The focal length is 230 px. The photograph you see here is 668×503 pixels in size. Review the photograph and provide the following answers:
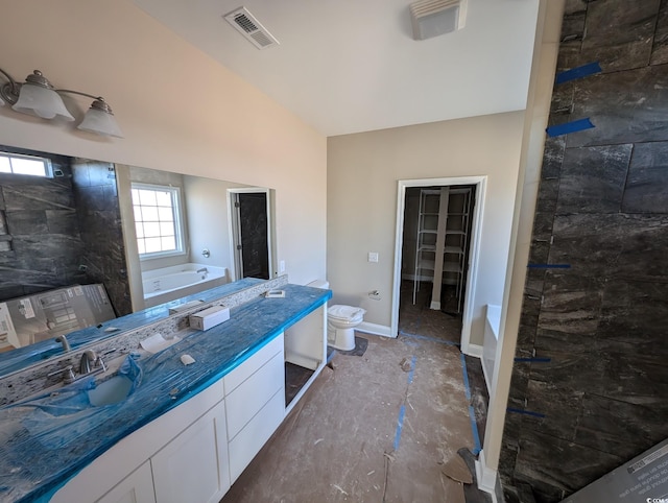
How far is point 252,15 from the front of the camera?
126cm

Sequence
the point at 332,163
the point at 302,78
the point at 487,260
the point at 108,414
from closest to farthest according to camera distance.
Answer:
1. the point at 108,414
2. the point at 302,78
3. the point at 487,260
4. the point at 332,163

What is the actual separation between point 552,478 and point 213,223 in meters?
2.62

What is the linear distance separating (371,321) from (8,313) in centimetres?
298

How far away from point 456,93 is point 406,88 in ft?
1.47

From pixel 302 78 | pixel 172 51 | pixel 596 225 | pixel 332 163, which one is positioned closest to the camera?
pixel 596 225

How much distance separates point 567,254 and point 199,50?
243 centimetres

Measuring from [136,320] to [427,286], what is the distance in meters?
4.95

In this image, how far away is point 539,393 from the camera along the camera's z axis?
1.21 meters

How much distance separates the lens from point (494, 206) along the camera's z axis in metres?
2.46

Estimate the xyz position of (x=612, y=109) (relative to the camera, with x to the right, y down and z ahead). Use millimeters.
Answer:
(1188, -608, 994)

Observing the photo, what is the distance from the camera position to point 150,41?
1299mm

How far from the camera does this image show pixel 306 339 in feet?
7.92

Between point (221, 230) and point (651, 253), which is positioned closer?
point (651, 253)

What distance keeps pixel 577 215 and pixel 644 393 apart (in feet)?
2.82

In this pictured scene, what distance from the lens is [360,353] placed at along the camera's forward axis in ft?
9.00

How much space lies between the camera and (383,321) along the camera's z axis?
122 inches

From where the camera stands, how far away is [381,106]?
2.24m

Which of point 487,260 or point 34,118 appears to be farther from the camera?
point 487,260

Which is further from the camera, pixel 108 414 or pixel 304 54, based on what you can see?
pixel 304 54

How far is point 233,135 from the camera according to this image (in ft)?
6.06

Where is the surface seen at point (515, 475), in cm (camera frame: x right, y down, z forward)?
(102, 126, 131)

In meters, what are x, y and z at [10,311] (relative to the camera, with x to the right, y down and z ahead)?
(-1.36, 0.25, 0.98)
